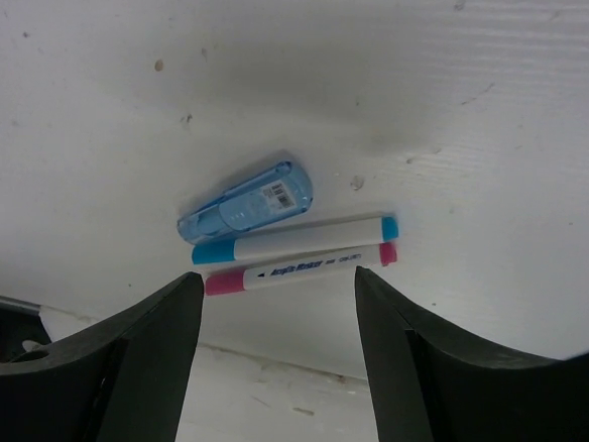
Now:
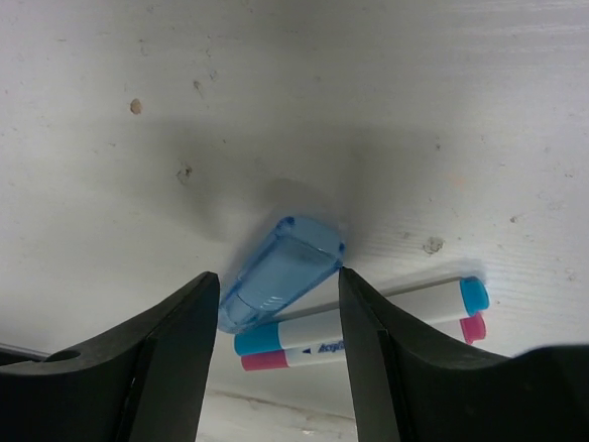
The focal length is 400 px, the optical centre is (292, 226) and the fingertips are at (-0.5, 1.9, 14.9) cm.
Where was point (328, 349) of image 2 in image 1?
[278, 273]
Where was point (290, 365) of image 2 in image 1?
[246, 288]
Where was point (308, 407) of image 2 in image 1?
[263, 354]
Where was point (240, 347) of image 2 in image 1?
[197, 257]
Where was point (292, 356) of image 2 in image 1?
[249, 279]
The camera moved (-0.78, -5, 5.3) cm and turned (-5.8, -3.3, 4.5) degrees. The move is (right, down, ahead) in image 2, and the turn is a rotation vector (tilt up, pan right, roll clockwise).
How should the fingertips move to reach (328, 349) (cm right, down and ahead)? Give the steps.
In image 1: (278, 273)
Lens distortion: small
Corrected for the turn = (278, 273) rotated by (5.8, 3.3, -4.5) degrees = (303, 232)
Disparity in y = 232 - 349 = -117 px
Pixels from centre = 232 - 226 = 6 px
Depth = (focal length * move down - pixels from centre * move ahead) / disparity = (400 * (-5) - 6 * 5.3) / (-117) = (-2000 - 31.8) / (-117) = -2031.8 / (-117) = 17.4 cm
Right of the camera = (x - centre x) * depth / focal length = (328 - 292) * 17.4 / 400 = 1.6 cm
Down from the camera = (y - centre y) * depth / focal length = (349 - 226) * 17.4 / 400 = 5.4 cm
Offset = (right, down, depth) - fingertips = (1.6, 5.4, 17.4) - (-0.5, 1.9, 14.9) = (2.1, 3.5, 2.5) cm
Between the fingers? no
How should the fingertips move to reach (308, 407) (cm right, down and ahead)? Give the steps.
In image 1: (263, 354)
Lens distortion: small
Corrected for the turn = (263, 354) rotated by (5.8, 3.3, -4.5) degrees = (295, 311)
Disparity in y = 311 - 407 = -96 px
Pixels from centre = 311 - 226 = 85 px
Depth = (focal length * move down - pixels from centre * move ahead) / disparity = (400 * (-5) - 85 * 5.3) / (-96) = (-2000 - 450.5) / (-96) = -2450.5 / (-96) = 25.5 cm
Right of the camera = (x - centre x) * depth / focal length = (308 - 292) * 25.5 / 400 = 1.0 cm
Down from the camera = (y - centre y) * depth / focal length = (407 - 226) * 25.5 / 400 = 11.5 cm
Offset = (right, down, depth) - fingertips = (1.0, 11.5, 25.5) - (-0.5, 1.9, 14.9) = (1.5, 9.6, 10.6) cm
Between the fingers? no
